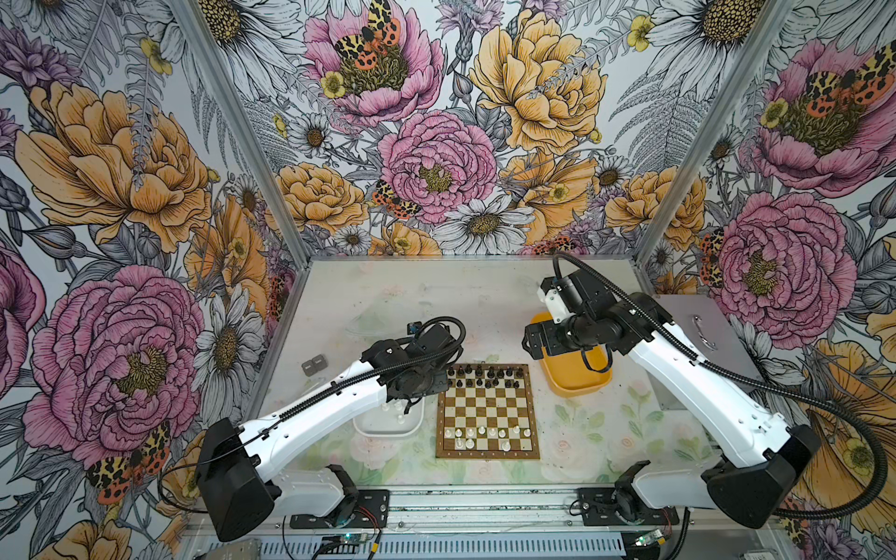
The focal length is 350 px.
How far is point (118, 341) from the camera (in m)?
0.591
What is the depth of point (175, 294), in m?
0.711
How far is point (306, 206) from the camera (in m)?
1.127
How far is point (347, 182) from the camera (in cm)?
106.2
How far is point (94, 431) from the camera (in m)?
0.552
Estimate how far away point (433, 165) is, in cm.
102.3
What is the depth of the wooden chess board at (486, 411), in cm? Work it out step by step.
Actual size ≈ 23.7 cm
Endpoints: (438, 411), (534, 411)
Size in the image = 534 - 438 = 96 px
Distance from the camera = focal length * actual size / size in the image = 350 * 23.7 / 96 = 86.4 cm
